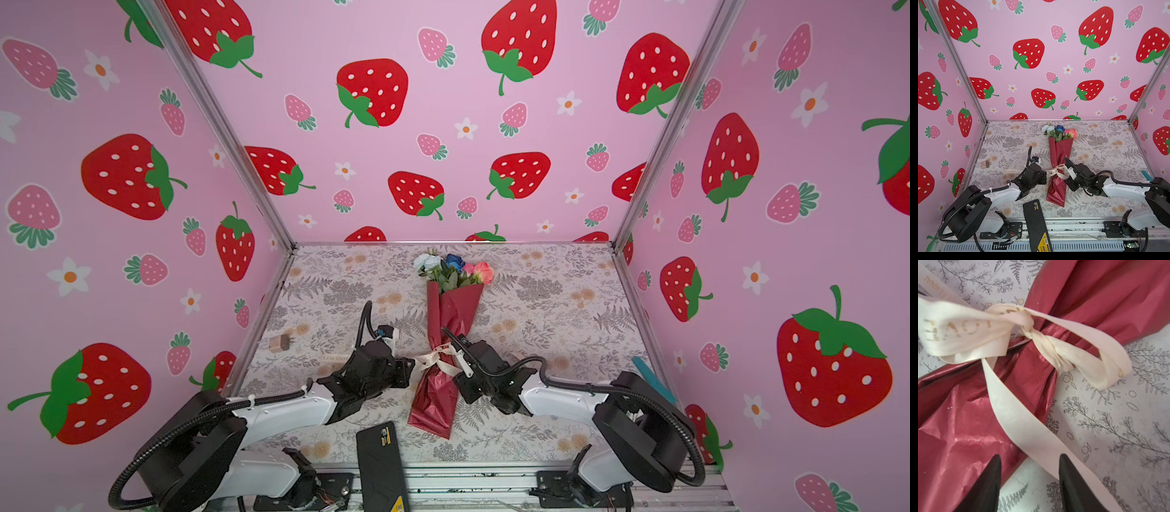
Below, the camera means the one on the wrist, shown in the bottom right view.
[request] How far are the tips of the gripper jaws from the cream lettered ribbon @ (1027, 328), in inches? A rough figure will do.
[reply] roughly 3 inches
